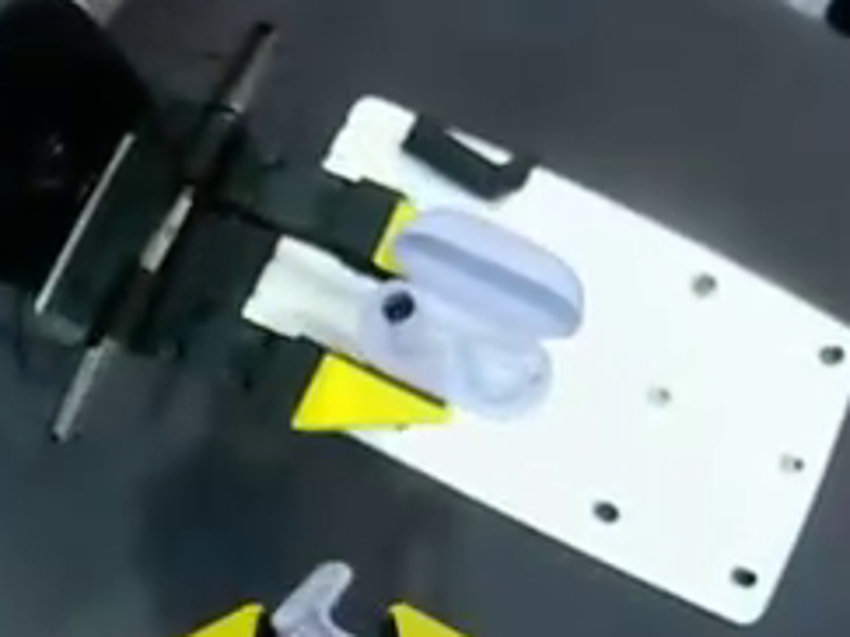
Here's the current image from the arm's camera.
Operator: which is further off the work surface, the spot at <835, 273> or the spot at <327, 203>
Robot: spot at <327, 203>
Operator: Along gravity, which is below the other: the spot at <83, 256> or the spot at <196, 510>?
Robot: spot at <196, 510>
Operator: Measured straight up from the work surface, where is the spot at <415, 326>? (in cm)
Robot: 17.5
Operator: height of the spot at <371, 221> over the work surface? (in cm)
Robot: 16.8
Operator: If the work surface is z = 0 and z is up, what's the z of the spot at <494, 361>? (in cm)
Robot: 17.7
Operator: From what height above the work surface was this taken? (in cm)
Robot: 34.9
